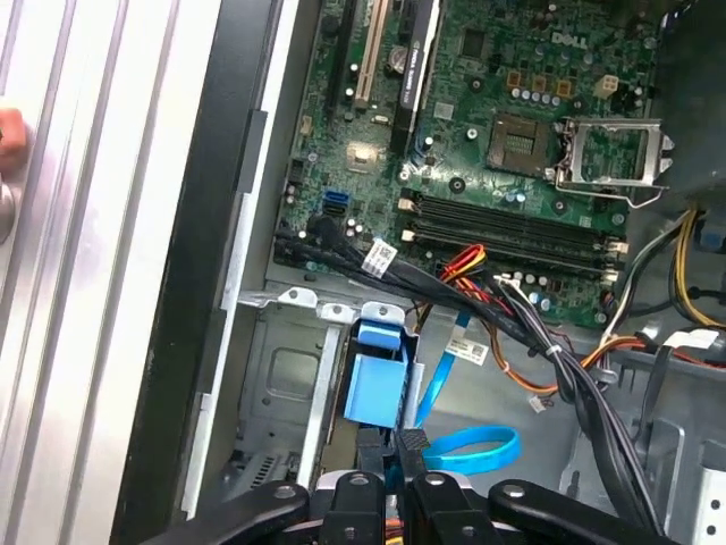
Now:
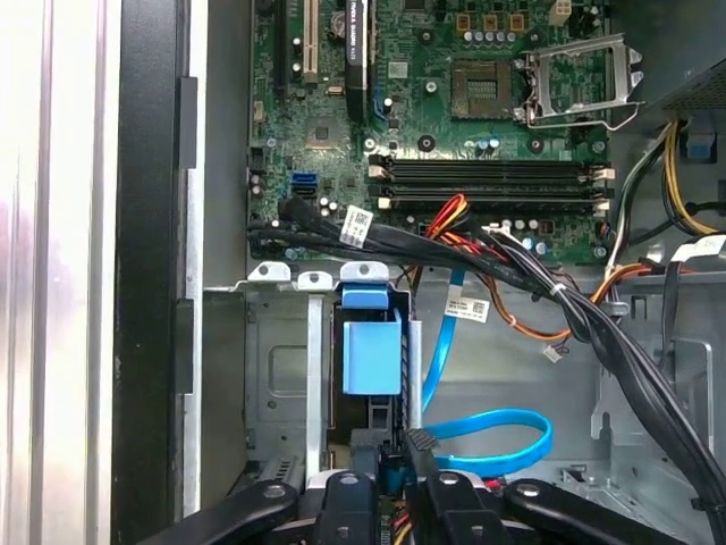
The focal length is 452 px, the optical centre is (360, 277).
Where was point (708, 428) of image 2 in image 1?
[667, 506]
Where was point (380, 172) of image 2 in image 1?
[409, 205]
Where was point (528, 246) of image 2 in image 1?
[533, 301]
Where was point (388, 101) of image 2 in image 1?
[429, 140]
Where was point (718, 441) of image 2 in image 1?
[672, 520]
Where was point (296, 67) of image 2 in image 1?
[349, 92]
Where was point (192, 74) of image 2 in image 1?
[263, 108]
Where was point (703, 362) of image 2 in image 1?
[676, 444]
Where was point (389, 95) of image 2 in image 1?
[431, 134]
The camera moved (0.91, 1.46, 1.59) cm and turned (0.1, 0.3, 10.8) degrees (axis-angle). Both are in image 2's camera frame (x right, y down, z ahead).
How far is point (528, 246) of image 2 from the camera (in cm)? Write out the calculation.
In image 1: (533, 301)
Lens distortion: small
Without the rotation = (533, 301) rotated by (-0.1, -0.3, -10.8) degrees = (532, 269)
Shift in y = 269 - 246 = 23 px
Pixels from centre = 269 - 277 = -8 px
Depth = (focal length * move down - pixels from centre * move ahead) / shift = (452 * 1.46 - (-8) * 1.59) / 23 = (659.92 - (-12.72)) / 23 = 672.64 / 23 = 29.2 cm
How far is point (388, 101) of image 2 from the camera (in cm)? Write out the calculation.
In image 1: (429, 140)
Lens distortion: small
Without the rotation = (429, 140) rotated by (-0.1, -0.3, -10.8) degrees = (400, 131)
Shift in y = 131 - 101 = 30 px
Pixels from centre = 131 - 277 = -146 px
Depth = (focal length * move down - pixels from centre * move ahead) / shift = (452 * 1.46 - (-146) * 1.59) / 30 = (659.92 - (-232.14)) / 30 = 892.06 / 30 = 29.7 cm
